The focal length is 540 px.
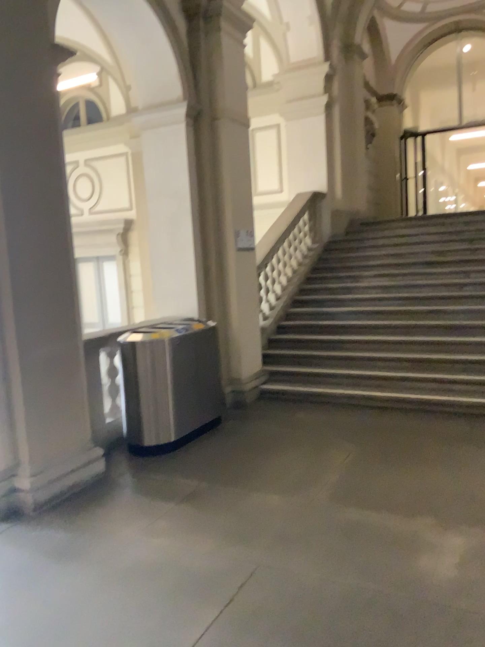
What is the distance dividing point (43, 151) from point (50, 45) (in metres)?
0.80

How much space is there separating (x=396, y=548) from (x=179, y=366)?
2.40 m

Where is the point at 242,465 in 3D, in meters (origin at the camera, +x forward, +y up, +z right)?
(4.13, -1.14, 0.01)

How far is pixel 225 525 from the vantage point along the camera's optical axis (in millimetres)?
3223

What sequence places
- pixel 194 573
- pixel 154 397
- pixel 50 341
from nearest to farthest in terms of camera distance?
pixel 194 573, pixel 50 341, pixel 154 397

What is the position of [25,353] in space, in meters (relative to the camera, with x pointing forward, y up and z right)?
(3.61, -0.25, -1.45)

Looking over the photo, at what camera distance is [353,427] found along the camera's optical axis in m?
4.78

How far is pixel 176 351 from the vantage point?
4.61 m

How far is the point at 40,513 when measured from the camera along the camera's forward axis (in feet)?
11.5

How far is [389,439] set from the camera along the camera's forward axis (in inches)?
175

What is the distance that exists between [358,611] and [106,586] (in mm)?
1230

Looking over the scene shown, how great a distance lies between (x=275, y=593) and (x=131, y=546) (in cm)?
96

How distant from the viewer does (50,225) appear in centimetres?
382

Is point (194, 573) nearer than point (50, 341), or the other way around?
point (194, 573)

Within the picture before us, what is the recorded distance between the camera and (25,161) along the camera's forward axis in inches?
142

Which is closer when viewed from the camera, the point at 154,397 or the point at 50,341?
the point at 50,341

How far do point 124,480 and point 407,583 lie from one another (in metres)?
2.20

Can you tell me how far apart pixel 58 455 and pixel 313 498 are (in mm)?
1836

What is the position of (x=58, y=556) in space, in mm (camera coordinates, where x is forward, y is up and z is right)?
(2984, -1326, -1015)

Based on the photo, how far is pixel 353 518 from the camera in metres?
3.21

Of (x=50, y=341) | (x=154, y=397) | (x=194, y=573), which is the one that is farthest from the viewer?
(x=154, y=397)

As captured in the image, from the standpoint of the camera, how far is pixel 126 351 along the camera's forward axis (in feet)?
14.5
